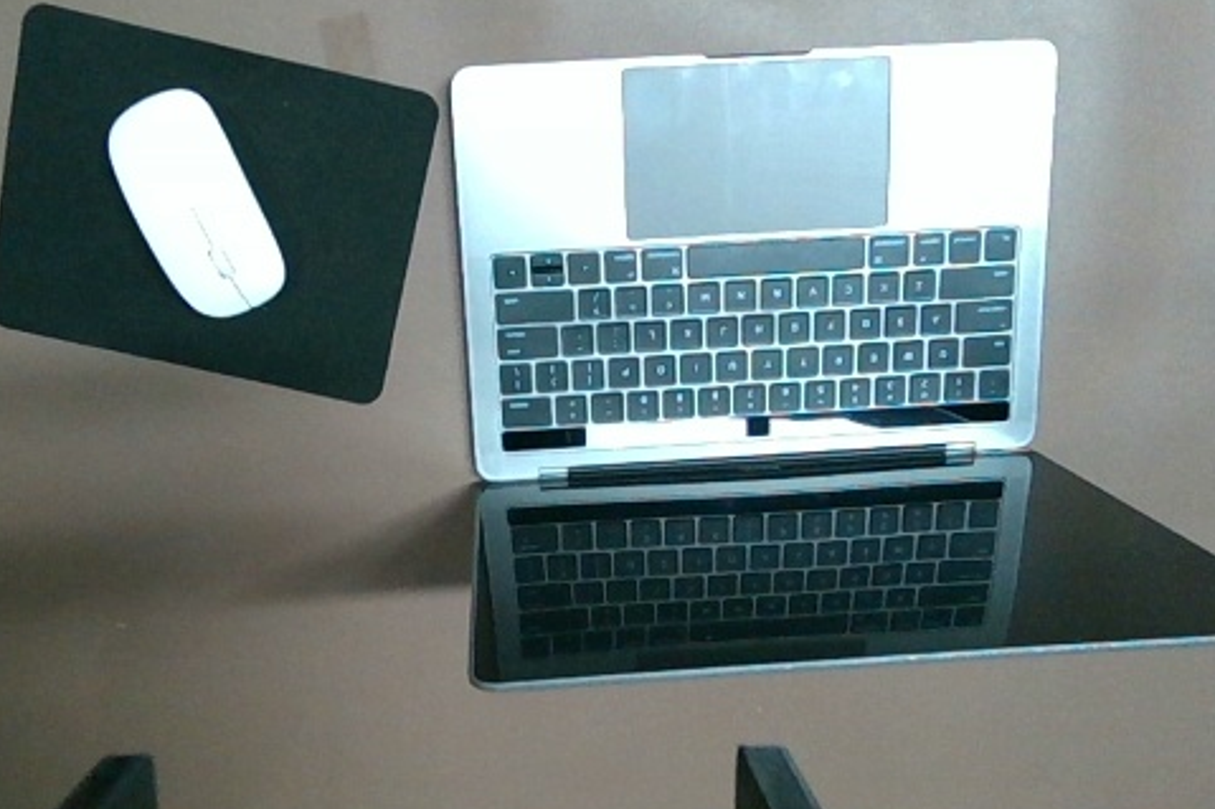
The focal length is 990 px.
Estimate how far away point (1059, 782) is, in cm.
57.7
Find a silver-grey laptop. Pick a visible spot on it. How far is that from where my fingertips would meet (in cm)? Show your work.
Where the fingertips would meet: at (451, 772), depth ≈ 16.4 cm
Silver-grey laptop: at (744, 265), depth ≈ 50.4 cm
Forward = object depth - fingertip depth = 50.4 - 16.4 = 34.0 cm
Right of the fingertips ≈ 12.9 cm
Down from the fingertips ≈ -13.2 cm
Distance = √(forward² + right² + down²) = √(34.0² + 12.9² + (-13.2)²) = 38.7 cm
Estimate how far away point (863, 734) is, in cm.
56.7
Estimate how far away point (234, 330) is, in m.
0.509
